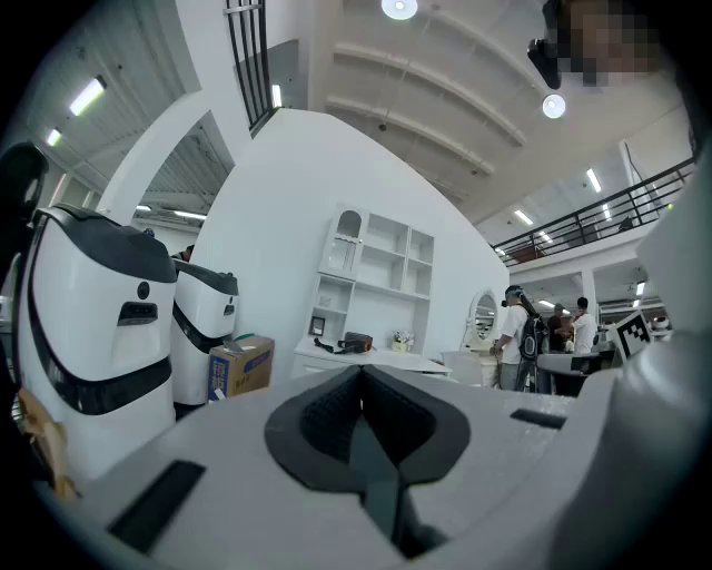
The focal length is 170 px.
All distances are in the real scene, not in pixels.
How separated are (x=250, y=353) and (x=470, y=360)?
1.66 meters

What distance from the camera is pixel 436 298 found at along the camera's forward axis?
1725mm

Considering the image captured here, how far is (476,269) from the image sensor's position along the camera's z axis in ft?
6.37

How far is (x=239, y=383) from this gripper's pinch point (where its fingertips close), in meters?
0.98

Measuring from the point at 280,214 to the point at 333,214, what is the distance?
519mm

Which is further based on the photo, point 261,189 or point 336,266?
point 261,189

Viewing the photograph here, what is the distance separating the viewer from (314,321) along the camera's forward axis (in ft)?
4.58

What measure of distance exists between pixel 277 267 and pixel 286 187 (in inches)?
34.78

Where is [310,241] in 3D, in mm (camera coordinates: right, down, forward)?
(-433, -407, 1519)

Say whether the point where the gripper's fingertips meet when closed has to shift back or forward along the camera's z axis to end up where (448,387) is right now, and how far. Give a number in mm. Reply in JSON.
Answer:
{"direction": "back", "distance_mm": 40}

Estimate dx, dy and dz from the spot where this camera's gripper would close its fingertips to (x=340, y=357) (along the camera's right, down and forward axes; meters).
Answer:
(-0.097, 0.353, 0.769)

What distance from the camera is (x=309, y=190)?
159.8 cm

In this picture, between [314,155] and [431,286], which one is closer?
[431,286]

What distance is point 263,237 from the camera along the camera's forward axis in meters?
1.44

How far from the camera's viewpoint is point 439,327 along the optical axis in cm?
168.7

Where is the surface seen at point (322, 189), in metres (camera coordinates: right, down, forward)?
(-0.371, -1.004, 1.626)

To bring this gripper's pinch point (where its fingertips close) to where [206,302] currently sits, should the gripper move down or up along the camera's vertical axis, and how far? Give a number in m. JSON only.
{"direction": "down", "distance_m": 0.053}

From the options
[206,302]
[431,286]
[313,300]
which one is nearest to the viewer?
[206,302]

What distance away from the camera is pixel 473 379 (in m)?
1.13

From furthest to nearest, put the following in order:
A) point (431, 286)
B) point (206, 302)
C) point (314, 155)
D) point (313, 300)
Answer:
point (314, 155), point (431, 286), point (313, 300), point (206, 302)

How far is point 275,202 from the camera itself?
1508 mm

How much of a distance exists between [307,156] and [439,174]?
14.877 ft

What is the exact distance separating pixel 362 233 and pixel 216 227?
1471 millimetres

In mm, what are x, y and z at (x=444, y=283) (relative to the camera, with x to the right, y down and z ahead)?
(989, -11, 1780)

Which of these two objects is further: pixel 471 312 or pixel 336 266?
pixel 471 312

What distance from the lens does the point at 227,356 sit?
0.66 metres

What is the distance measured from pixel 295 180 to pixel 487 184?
5.95 m
